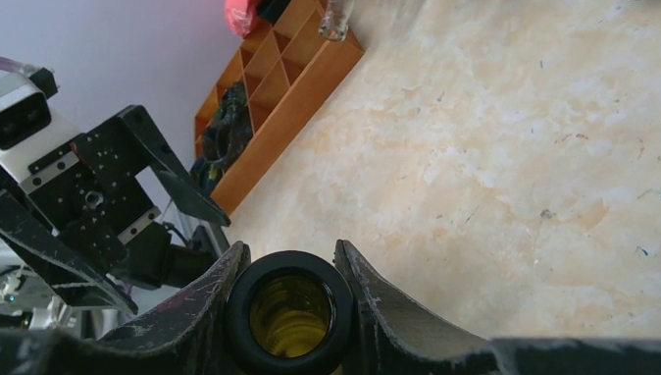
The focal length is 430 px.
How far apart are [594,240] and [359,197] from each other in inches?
8.72

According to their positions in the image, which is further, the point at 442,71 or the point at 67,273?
the point at 442,71

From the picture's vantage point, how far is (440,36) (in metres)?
0.43

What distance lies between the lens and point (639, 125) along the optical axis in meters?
0.27

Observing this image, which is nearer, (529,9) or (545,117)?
(545,117)

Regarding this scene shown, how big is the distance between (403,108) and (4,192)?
34.7 cm

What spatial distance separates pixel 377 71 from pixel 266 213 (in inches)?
9.33

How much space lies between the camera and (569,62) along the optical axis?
315mm

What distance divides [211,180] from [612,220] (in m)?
0.50

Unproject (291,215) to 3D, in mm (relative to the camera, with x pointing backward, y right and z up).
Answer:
(-528, -49, -35)

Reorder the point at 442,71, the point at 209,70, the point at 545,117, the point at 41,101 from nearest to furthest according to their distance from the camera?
the point at 41,101 < the point at 545,117 < the point at 442,71 < the point at 209,70

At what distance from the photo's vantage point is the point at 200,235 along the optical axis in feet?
2.31

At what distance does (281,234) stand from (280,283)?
1.435ft

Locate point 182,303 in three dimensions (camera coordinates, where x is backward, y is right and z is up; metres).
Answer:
(-0.085, -0.030, -0.024)

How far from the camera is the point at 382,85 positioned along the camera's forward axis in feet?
1.55

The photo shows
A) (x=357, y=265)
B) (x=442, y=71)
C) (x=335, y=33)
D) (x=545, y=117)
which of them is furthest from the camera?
(x=335, y=33)

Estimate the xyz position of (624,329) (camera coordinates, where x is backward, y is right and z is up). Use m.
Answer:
(-0.239, 0.161, -0.078)

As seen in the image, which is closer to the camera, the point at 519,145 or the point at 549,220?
the point at 549,220

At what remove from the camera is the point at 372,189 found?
0.43 meters

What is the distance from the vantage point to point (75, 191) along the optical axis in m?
0.32

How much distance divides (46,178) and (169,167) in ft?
0.29

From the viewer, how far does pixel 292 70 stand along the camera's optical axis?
0.57m

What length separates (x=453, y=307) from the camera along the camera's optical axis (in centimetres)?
32.1
